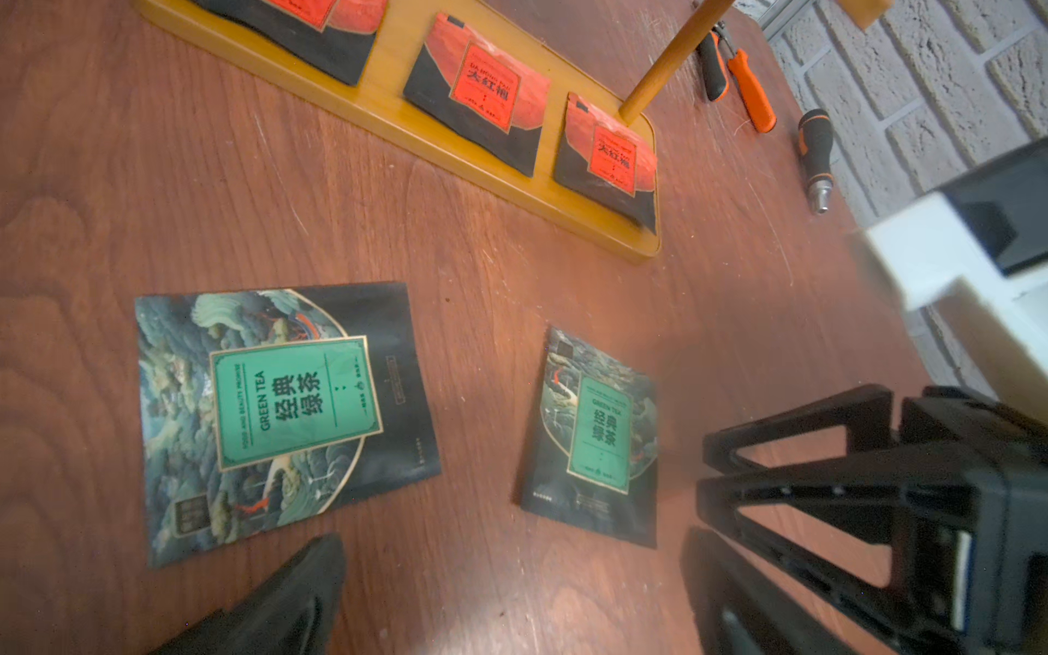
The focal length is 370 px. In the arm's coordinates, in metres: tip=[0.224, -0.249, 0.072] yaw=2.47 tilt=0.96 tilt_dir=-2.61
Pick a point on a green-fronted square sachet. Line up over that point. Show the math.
Green-fronted square sachet: at (292, 392)
Spot straight below the gripper: (444, 531)
Gap right in the picture ≈ -0.062 m
Gap up in the picture ≈ 0.045 m
Picture right, in the arm's axes = (cos(yaw), sin(yaw)) = (cos(2.47), sin(2.47)) = (-0.783, 0.622)
Picture up, in the arm's axes = (-sin(yaw), cos(yaw)) = (-0.622, -0.783)
Move = gap right × picture right + gap up × picture up = -0.062 × (-0.783, 0.622) + 0.045 × (-0.622, -0.783) = (0.021, -0.074) m
Goal = tip + move = (0.224, -0.249) + (0.021, -0.074) = (0.245, -0.323) m
Distance to move = √(0.021² + (-0.074)²) = 0.077 m
Already lined up (within 0.02 m)? 0.077 ≥ 0.02, so no
